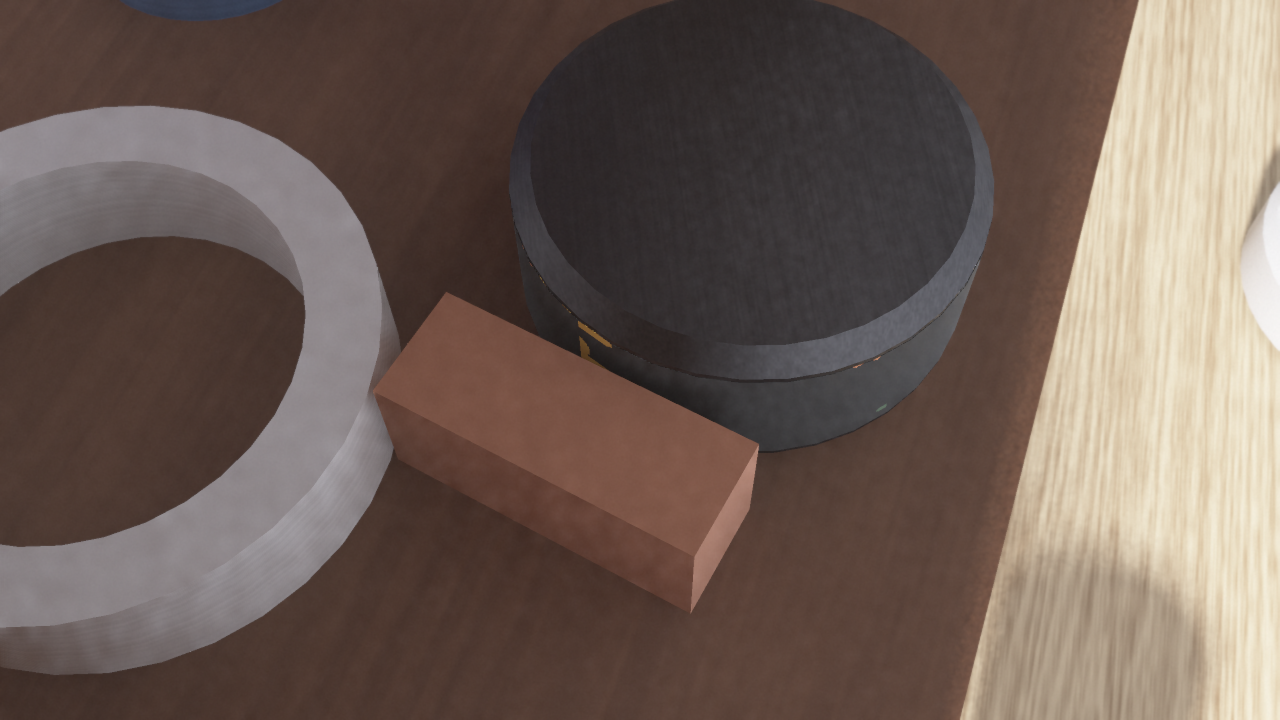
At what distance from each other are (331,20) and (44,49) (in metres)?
0.06

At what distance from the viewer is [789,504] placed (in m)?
0.24

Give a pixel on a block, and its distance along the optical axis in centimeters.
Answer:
(569, 449), 22.0 centimeters

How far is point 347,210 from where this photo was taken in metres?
0.25

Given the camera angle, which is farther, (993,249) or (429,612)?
(993,249)

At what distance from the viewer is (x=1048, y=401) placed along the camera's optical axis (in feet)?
1.96

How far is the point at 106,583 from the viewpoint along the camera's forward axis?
21.1 centimetres

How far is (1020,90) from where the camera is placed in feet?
0.95

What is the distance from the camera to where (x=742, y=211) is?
9.11 inches

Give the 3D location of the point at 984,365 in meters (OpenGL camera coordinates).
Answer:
(0.064, -0.001, -0.256)

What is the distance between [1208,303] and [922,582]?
1.457 feet

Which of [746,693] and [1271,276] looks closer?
[746,693]

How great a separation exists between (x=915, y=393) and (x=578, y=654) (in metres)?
0.08

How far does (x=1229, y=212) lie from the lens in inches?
25.45

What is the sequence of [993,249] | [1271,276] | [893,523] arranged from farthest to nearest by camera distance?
1. [1271,276]
2. [993,249]
3. [893,523]

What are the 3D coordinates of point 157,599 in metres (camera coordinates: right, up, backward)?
(-0.074, -0.037, -0.210)

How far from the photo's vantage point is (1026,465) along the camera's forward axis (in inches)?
22.92

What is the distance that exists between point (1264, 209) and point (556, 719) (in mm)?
504
